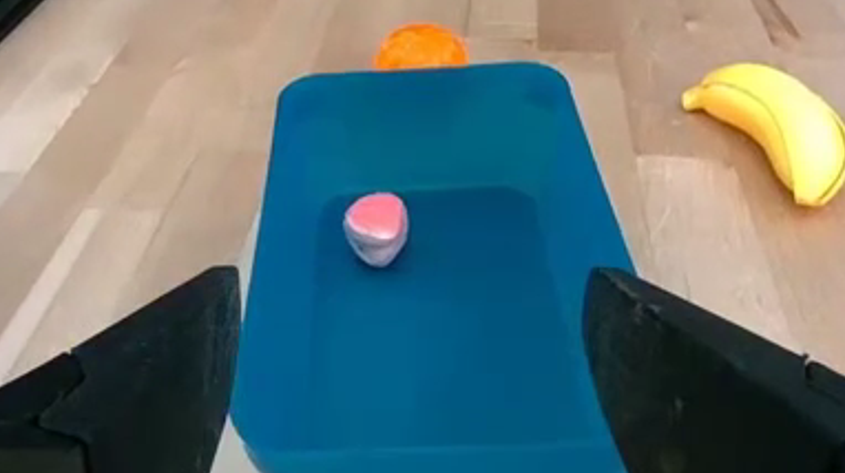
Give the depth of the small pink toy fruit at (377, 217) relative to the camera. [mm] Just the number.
312

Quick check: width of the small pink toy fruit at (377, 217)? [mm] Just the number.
27

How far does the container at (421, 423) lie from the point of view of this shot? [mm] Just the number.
264

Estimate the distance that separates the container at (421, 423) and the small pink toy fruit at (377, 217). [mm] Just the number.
89

